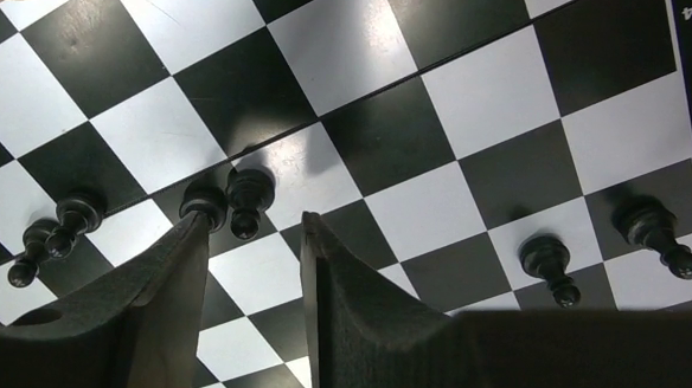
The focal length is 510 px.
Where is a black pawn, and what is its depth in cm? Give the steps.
Position in the image: (545, 257)
Opposite edges: (528, 241), (580, 293)
Size in pixels = sqrt((580 - 528)^2 + (293 - 241)^2) = 74 px
Actual size ≈ 2.3 cm
Depth = focal length * actual size / size in pixels = 510 * 2.3 / 74 = 15.9 cm
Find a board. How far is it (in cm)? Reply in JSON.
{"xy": [436, 44], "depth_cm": 13.9}
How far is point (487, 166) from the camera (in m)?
0.159
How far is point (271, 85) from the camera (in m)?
0.148
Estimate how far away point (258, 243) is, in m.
0.180
